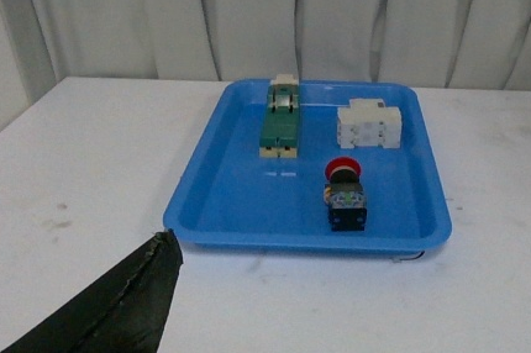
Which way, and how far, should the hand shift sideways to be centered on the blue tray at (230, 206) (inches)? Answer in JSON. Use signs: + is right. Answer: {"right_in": -4}
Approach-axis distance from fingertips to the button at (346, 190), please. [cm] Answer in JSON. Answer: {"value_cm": 31}
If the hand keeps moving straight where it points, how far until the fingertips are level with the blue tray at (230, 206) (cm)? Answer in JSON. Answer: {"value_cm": 33}
